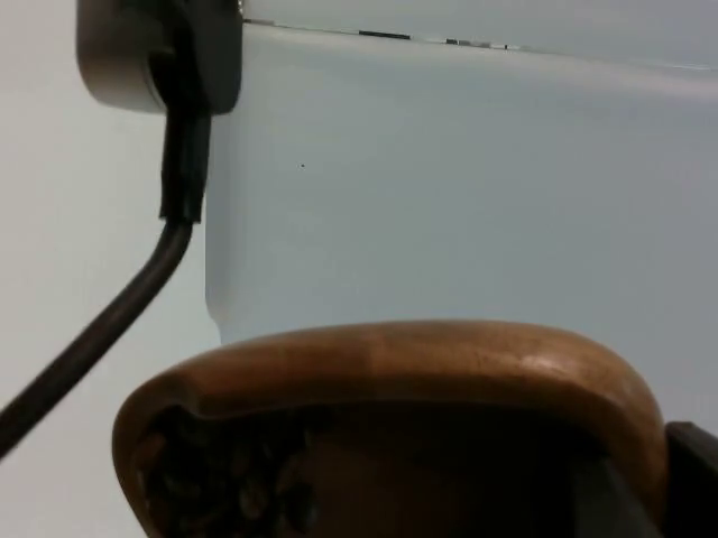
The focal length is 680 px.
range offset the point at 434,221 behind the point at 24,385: 0.106 metres
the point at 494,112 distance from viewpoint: 0.505 metres
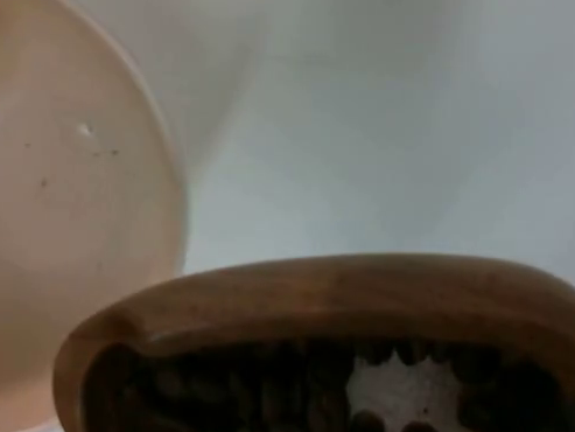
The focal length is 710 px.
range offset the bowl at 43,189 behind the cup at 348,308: 0.223 metres
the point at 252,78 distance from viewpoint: 0.342 metres
